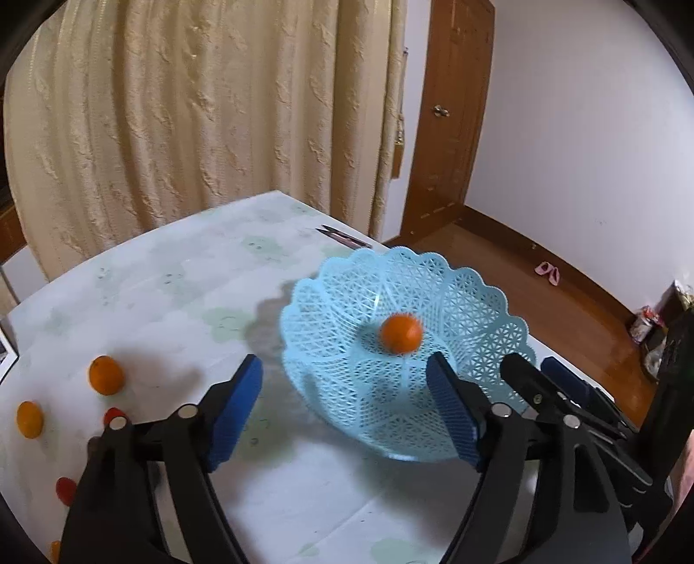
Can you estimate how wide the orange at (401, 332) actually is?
The real width of the orange at (401, 332) is roughly 3.8 cm.
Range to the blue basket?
The range from the camera to the blue basket is 20.7 cm.
